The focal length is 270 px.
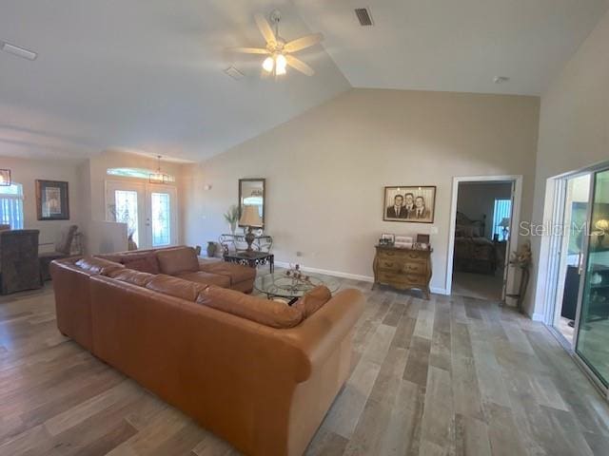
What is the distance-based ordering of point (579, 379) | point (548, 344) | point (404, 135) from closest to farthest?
1. point (579, 379)
2. point (548, 344)
3. point (404, 135)

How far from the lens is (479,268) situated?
20.8 ft

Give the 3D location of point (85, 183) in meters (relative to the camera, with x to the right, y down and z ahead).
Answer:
(-4.94, -1.00, 6.14)

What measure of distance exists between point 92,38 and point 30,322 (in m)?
3.34

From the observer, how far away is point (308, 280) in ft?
10.8

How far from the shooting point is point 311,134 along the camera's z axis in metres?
5.88

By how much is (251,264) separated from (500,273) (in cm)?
569

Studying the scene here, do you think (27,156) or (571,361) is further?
(27,156)

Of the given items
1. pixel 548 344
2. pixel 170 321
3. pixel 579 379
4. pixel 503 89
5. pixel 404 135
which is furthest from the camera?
pixel 404 135

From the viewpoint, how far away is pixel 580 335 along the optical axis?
9.24 ft

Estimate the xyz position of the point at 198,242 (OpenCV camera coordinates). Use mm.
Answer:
(-3100, 431, 7973)

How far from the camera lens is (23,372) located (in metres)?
2.32

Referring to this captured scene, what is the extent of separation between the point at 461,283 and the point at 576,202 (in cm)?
254

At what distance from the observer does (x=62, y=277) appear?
108 inches

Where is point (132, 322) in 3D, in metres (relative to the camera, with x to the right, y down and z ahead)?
(-1.29, 0.71, 2.05)

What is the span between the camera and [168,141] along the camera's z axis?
19.6 ft

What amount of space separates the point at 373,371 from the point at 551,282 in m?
2.96

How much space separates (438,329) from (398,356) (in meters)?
0.98

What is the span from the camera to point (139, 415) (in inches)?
75.0

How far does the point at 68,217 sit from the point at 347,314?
23.6 feet

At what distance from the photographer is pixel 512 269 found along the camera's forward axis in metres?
4.36

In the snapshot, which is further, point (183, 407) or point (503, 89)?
point (503, 89)

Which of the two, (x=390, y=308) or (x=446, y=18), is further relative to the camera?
(x=390, y=308)
